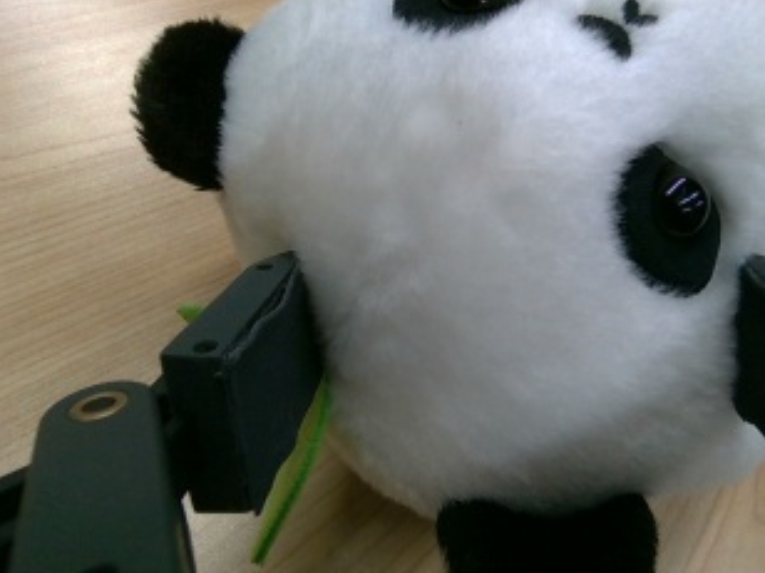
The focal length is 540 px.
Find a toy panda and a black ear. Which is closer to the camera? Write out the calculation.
Toy panda: at (522, 150), depth ≈ 7.2 cm
Black ear: at (180, 80), depth ≈ 9.4 cm
Comparison: 7.2 < 9.4
Closer: toy panda
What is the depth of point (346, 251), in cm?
8.4
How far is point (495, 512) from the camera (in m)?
0.08
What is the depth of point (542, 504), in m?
0.08
